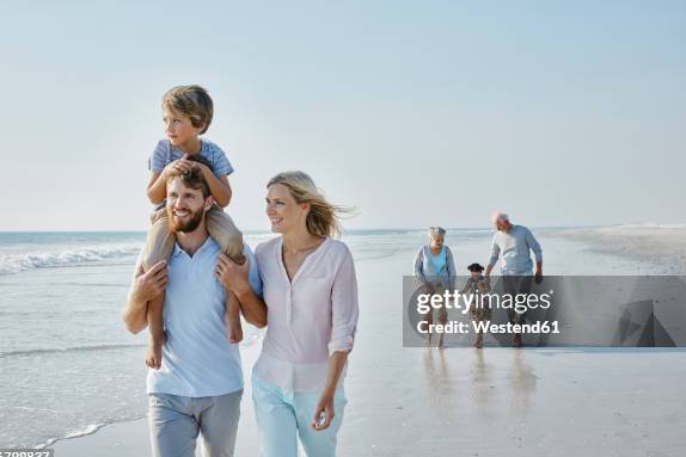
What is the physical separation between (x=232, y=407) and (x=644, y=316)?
34.0 feet

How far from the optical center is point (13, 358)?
9141mm

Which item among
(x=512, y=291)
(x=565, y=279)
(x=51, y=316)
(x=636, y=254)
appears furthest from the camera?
(x=636, y=254)

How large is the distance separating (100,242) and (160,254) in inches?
2474

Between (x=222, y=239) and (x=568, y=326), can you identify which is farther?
(x=568, y=326)

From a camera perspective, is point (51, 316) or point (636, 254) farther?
point (636, 254)

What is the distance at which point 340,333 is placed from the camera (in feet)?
11.0

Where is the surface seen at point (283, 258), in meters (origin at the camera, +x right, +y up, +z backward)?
(-0.29, -0.15, -3.54)

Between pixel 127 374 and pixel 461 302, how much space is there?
7.24 m

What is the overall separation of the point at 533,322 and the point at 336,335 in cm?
853

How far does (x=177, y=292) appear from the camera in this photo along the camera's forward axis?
135 inches

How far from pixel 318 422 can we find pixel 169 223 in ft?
3.86

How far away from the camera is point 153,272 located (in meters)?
3.33

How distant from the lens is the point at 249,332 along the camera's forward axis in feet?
37.3

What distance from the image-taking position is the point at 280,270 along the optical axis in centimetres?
348

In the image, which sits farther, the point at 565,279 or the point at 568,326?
the point at 565,279

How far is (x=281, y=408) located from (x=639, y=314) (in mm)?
10458

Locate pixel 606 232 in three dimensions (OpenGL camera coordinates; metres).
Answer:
(24.80, -0.34, -68.15)

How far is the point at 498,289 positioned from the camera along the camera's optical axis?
46.3 feet

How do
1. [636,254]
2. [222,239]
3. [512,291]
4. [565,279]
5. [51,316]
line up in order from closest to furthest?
[222,239]
[512,291]
[51,316]
[565,279]
[636,254]

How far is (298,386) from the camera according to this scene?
11.1ft

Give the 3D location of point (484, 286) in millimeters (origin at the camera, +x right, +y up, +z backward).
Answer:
(2105, -871, -10750)

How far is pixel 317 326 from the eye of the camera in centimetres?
343
